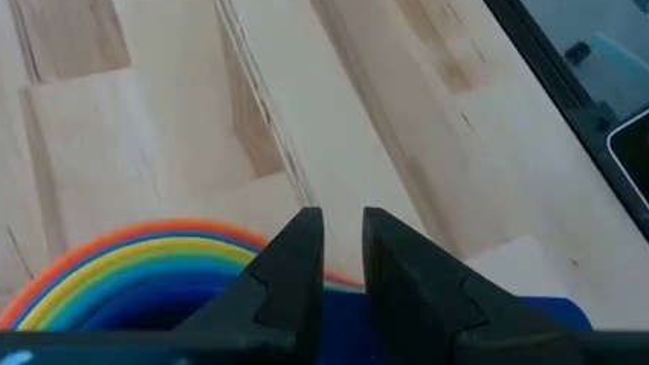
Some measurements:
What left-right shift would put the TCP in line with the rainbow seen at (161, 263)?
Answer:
Roughly 4.0 cm left for the rainbow seen at (161, 263).
